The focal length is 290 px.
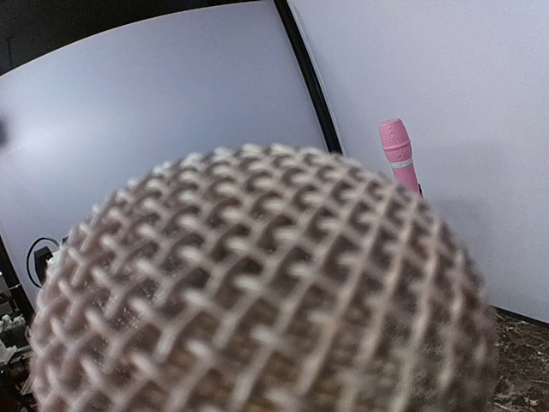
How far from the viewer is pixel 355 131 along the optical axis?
784 millimetres

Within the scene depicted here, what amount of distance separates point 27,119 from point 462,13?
1.002m

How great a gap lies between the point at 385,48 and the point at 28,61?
0.920 metres

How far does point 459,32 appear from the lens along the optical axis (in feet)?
1.263

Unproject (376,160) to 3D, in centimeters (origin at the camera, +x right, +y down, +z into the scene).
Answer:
(29.4, -12.6, 74.8)

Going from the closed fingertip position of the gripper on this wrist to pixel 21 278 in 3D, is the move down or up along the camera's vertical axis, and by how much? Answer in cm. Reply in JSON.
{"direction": "down", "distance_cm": 14.1}

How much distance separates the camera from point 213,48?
2.442 feet

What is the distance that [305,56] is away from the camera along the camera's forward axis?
0.822m

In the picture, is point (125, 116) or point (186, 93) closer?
point (125, 116)

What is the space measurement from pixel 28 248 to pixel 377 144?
0.965 m

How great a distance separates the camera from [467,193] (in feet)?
1.669

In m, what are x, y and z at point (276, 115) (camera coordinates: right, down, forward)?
(0.029, -0.265, 0.826)

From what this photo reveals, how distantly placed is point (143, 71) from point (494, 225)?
35.59 inches

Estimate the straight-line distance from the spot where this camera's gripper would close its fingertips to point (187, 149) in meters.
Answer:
0.709

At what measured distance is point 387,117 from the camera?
65.0cm

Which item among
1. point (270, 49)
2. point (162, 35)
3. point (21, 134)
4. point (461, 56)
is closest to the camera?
point (461, 56)

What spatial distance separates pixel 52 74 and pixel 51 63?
3.3 cm

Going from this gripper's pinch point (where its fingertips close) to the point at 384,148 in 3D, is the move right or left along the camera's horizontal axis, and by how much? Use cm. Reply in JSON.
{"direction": "right", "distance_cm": 17.5}

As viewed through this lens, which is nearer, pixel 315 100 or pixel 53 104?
pixel 53 104

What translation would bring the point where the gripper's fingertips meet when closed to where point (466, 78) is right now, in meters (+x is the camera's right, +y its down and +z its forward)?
(0.366, -0.287, 0.325)

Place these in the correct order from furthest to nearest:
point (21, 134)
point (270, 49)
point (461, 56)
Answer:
point (270, 49) > point (21, 134) > point (461, 56)

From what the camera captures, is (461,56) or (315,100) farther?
(315,100)

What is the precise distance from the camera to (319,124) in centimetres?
87.9

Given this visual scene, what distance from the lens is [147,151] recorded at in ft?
2.309

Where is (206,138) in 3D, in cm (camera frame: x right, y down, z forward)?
(-16.0, -18.1, 75.7)

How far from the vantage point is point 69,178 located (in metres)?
0.632

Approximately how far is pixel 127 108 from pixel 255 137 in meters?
0.359
